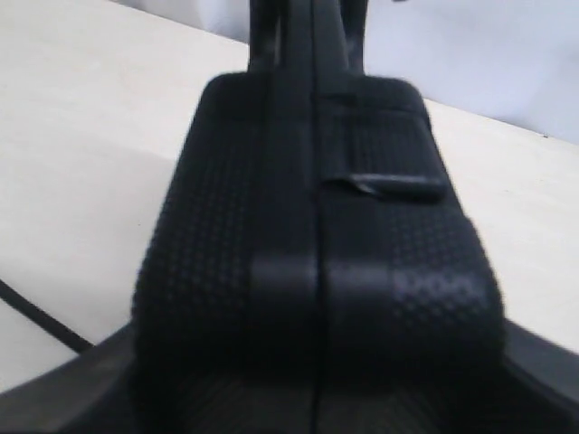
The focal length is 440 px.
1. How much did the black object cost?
Can't tell from the photo.
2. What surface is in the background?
A pale, off-white flat surface.
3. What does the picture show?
A close-up of a black, textured object with a raised strip down its middle, above a pale surface with a dark cord-like strip at the left.
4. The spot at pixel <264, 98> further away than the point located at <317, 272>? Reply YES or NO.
YES
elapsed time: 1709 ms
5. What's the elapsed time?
1709 ms
